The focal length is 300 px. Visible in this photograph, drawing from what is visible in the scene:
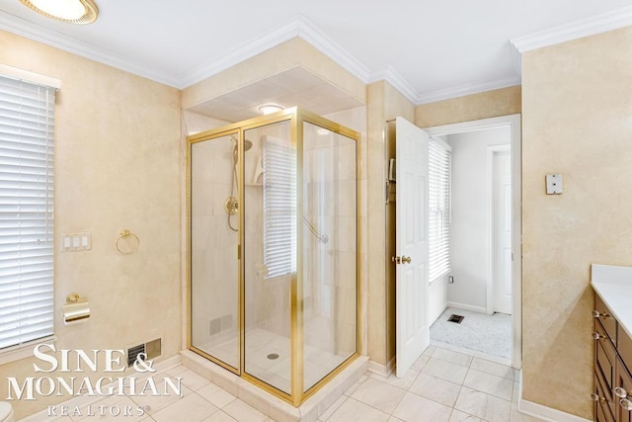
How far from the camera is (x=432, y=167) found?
3594 mm

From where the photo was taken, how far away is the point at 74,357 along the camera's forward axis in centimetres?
206

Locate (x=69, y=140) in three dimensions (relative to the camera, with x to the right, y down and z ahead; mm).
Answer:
(-1639, -466, 2027)

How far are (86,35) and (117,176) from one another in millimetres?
923

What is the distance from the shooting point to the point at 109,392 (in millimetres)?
2197

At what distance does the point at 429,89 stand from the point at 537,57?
100 centimetres

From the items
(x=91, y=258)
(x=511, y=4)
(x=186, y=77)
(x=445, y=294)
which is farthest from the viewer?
(x=445, y=294)

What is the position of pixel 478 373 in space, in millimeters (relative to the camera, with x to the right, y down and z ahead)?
(1346, 1342, 2525)

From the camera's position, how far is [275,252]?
2229 mm

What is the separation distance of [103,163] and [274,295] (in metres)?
1.55

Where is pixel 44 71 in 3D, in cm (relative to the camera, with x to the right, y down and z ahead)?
(-171, -88, 193)

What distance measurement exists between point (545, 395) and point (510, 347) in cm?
117

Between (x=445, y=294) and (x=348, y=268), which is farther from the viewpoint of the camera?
(x=445, y=294)

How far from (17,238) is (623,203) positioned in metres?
3.51

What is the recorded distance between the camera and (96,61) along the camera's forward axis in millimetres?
2137

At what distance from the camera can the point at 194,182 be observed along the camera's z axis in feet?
8.78

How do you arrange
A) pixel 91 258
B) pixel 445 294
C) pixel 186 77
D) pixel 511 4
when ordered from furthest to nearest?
pixel 445 294 → pixel 186 77 → pixel 91 258 → pixel 511 4

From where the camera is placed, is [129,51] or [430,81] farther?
[430,81]

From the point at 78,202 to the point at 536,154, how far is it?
3.03 m

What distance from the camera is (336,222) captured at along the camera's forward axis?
241 cm

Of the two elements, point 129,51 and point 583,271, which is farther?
point 129,51

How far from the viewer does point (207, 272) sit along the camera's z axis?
2611 millimetres

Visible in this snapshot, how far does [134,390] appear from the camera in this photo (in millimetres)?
2277
